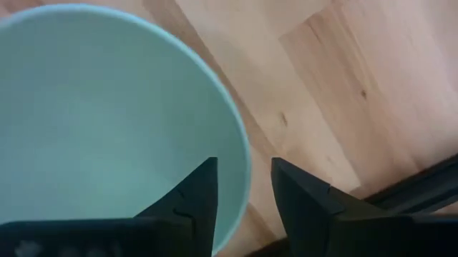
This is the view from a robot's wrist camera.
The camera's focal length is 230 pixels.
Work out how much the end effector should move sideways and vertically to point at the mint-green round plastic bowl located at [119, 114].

Move 8.6 cm left and 0.7 cm up.

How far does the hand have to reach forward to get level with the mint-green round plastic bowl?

Something like 5.9 cm.

